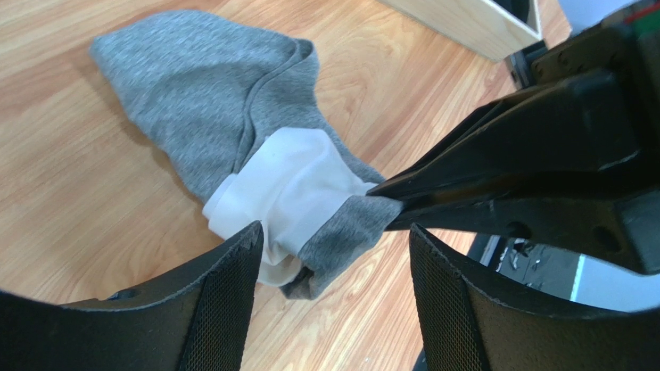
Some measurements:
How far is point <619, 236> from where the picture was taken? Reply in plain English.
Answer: 85 mm, roughly.
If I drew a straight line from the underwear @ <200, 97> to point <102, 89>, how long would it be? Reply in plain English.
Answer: Roughly 44 mm.
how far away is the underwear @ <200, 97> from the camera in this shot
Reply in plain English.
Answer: I'd say 176 mm.
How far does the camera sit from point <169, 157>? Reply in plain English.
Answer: Maybe 176 mm.
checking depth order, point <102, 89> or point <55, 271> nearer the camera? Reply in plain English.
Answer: Point <55, 271>.
